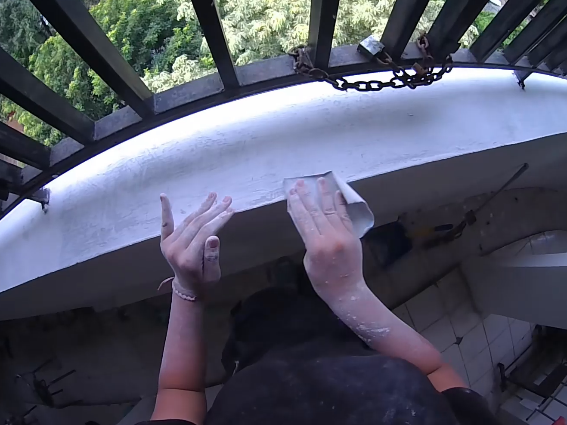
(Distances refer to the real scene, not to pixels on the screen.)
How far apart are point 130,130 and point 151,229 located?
15.2cm

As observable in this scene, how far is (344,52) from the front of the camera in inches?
12.10

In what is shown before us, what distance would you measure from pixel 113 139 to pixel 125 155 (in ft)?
0.294

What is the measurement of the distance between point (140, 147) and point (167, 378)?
0.388 m

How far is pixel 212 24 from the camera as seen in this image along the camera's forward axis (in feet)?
0.625

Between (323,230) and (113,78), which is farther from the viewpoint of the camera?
(323,230)

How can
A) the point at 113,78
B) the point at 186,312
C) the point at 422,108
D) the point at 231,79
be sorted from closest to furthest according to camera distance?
the point at 113,78 < the point at 231,79 < the point at 186,312 < the point at 422,108

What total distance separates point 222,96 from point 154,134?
0.571 ft

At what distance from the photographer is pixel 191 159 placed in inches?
15.40

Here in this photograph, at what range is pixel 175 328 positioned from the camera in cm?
35.2

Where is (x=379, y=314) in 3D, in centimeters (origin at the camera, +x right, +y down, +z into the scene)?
(12.9, 14.2, 32.7)

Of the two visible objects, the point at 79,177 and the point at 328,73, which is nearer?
the point at 328,73

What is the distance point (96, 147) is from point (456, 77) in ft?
2.170

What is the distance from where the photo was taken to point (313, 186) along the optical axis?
36.1 cm

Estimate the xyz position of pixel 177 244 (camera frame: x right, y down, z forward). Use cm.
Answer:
(-13.1, 4.0, 30.7)

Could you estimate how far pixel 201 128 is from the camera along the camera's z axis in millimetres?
400

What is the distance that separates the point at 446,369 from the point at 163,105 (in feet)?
1.800

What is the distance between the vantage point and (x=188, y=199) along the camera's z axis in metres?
0.374

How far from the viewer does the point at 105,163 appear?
401 mm

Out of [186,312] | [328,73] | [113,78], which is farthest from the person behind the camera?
[186,312]

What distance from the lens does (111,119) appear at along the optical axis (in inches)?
11.96

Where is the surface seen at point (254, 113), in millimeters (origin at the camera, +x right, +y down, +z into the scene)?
(-47, -156, 398)

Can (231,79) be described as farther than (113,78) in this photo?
Yes
